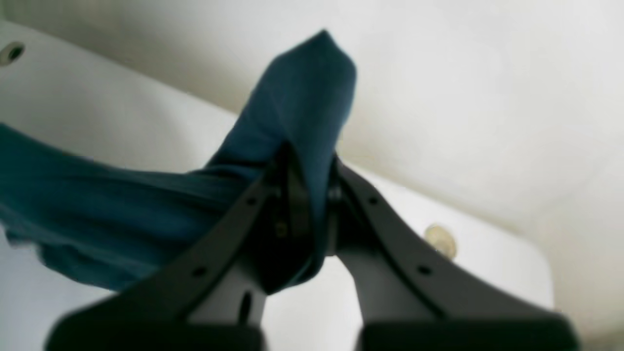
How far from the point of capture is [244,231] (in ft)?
0.234

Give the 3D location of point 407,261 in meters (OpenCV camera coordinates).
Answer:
(0.022, 0.019, 0.060)

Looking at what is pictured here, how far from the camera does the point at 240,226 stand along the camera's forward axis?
0.074 meters

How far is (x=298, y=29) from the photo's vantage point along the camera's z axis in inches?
16.53

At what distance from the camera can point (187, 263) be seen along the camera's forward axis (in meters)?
0.061

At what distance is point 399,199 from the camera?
0.494 metres

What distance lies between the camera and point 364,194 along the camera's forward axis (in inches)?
3.41

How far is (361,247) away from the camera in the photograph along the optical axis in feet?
0.260

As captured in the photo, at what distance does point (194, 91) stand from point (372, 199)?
0.594 meters

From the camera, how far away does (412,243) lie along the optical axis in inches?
2.60

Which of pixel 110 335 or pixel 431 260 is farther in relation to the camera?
pixel 431 260

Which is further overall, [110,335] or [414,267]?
[414,267]

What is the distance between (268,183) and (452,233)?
1.594 feet

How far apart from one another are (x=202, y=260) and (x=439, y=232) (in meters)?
0.498

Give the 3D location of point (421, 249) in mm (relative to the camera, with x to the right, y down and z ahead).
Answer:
(26, 18, 64)

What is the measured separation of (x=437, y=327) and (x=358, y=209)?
0.047 meters

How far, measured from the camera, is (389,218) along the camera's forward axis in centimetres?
7.6

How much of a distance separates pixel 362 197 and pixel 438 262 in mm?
30

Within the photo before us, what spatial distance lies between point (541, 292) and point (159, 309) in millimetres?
632

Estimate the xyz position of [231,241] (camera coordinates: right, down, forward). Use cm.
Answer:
(-2.1, 1.7, 6.8)
